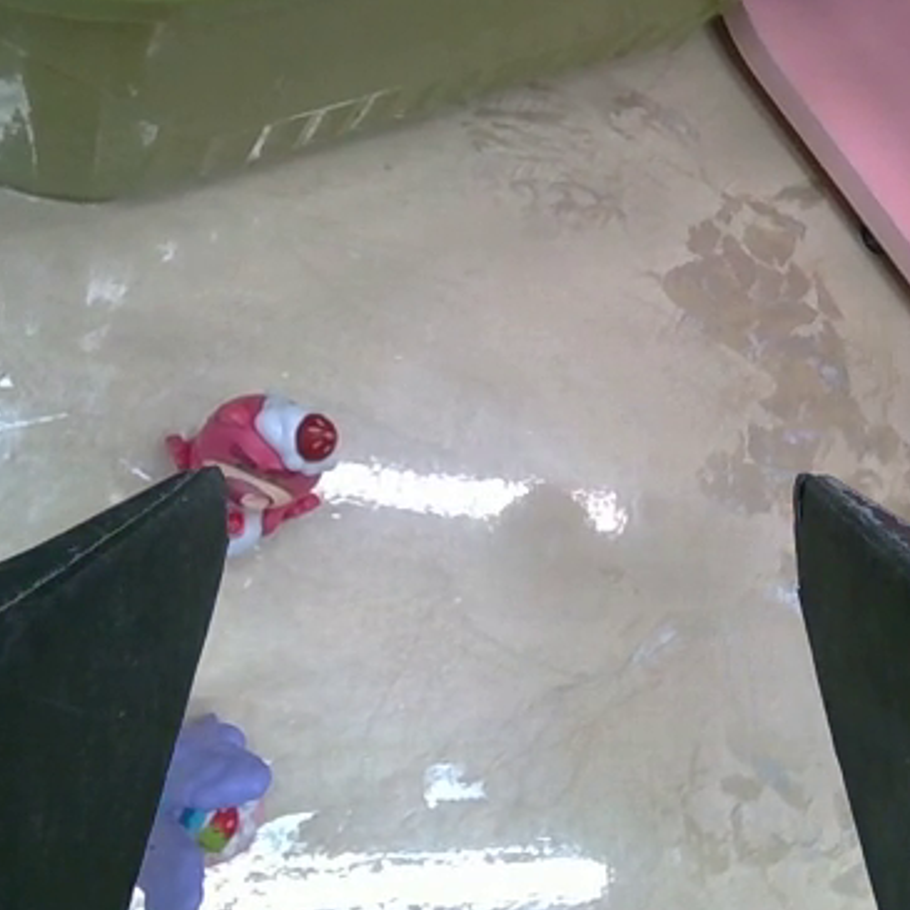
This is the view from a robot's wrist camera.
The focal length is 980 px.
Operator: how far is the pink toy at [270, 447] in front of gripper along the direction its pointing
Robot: 7.7cm
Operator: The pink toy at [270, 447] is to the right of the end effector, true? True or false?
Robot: false
